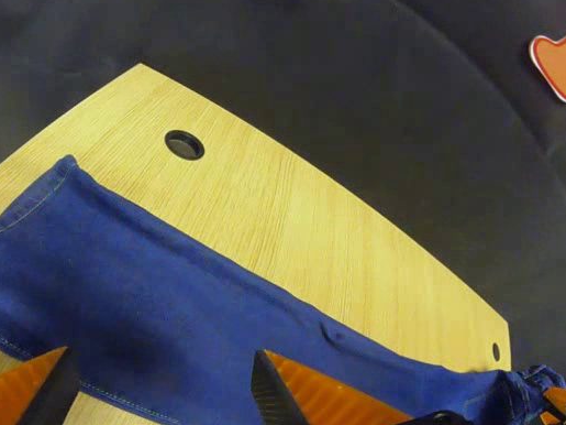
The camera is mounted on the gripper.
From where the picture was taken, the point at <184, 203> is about 0.366 metres away.
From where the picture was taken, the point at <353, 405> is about 0.101 metres away.
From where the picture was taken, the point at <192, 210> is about 0.367 metres away.
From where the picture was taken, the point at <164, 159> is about 0.389 metres away.
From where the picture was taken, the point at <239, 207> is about 0.415 metres away.
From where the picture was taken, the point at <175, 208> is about 0.353 metres away.
